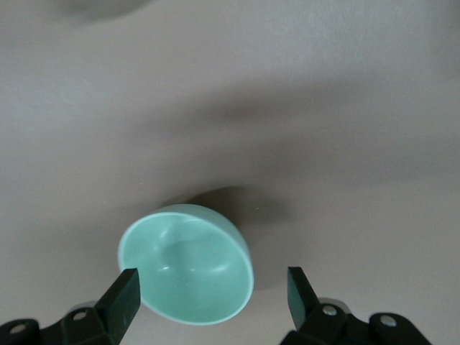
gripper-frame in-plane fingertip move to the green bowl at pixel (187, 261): 3.8 cm to the left, 5.8 cm down
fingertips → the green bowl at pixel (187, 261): 16.1 cm
